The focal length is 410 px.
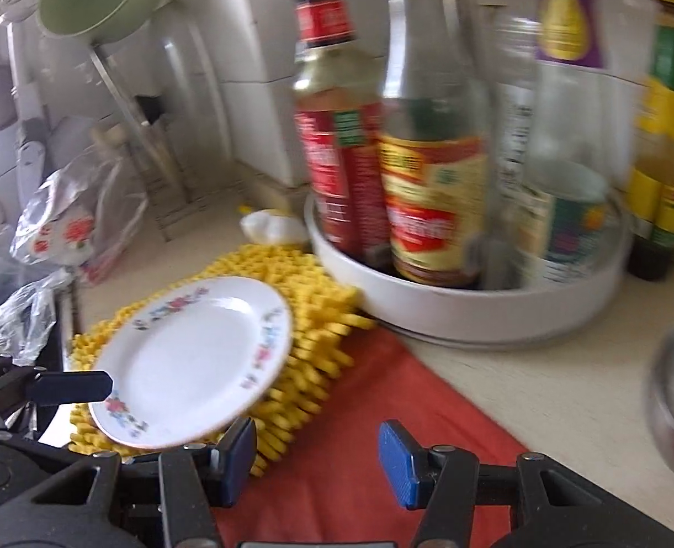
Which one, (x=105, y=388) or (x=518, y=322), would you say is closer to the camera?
(x=105, y=388)

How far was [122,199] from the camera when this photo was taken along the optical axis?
0.450 m

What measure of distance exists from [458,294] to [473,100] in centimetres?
11.7

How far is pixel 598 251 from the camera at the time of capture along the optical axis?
257 millimetres

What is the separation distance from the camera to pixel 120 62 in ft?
1.477

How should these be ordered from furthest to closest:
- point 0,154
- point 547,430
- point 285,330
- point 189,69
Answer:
point 0,154, point 189,69, point 285,330, point 547,430

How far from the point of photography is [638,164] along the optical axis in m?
0.275

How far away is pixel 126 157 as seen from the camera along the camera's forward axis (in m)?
0.449

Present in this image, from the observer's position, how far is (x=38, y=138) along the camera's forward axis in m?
0.416

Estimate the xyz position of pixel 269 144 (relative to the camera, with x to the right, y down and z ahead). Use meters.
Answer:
(-0.075, -0.149, 0.450)

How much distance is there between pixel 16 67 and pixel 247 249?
0.420 m

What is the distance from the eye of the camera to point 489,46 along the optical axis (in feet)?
0.907

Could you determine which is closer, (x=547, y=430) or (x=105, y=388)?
(x=105, y=388)

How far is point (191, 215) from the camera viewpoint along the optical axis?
1.661 ft

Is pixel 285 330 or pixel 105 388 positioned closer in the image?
pixel 105 388

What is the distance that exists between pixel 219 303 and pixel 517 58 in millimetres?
313

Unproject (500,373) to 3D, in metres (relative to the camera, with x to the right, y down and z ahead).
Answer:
(0.114, 0.066, 0.263)

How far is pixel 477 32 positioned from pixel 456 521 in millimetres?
326

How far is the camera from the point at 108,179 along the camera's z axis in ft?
1.408

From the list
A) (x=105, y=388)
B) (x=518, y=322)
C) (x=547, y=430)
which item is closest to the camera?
(x=105, y=388)

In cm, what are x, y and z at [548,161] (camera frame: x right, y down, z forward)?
(12.1, -6.8, 20.9)

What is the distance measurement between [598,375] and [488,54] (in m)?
0.256

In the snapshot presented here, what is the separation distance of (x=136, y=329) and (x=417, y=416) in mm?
246
